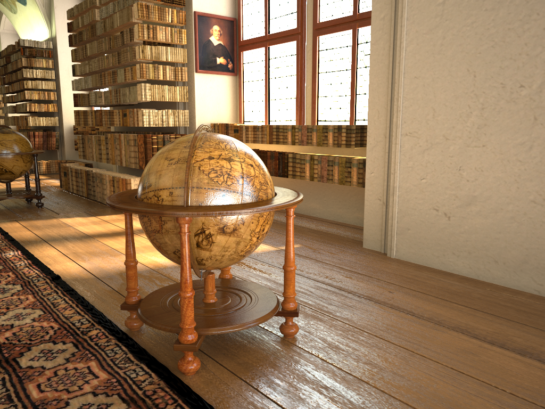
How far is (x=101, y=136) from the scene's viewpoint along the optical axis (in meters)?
9.36

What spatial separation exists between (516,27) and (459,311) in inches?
94.5

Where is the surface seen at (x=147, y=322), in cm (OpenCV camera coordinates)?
(-78, 68, 296)

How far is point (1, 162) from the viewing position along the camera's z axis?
25.8ft

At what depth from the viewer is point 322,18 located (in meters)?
6.90

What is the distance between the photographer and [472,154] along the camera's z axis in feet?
14.3

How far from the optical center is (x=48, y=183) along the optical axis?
11.8 metres

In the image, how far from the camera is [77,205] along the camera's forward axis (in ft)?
28.2

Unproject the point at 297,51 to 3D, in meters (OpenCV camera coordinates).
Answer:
(0.39, -2.51, 7.30)

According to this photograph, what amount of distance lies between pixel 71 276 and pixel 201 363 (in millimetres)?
2281

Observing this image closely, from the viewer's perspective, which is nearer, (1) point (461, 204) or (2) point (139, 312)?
(2) point (139, 312)

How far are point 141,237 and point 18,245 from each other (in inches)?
56.0

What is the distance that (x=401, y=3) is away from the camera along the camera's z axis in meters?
4.76

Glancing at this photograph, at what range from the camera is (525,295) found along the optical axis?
4.05m

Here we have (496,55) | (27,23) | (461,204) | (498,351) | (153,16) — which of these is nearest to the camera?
(498,351)

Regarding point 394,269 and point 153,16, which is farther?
point 153,16

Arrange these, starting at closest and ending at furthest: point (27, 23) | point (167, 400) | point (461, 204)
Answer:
point (167, 400), point (461, 204), point (27, 23)

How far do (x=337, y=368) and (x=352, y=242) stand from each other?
3.16 metres

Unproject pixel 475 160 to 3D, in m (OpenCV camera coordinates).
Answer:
(1.87, -0.50, 4.36)

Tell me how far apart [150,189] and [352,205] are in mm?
4511

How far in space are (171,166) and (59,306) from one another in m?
1.76

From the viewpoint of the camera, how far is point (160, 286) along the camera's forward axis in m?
4.28

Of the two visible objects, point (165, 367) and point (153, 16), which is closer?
point (165, 367)
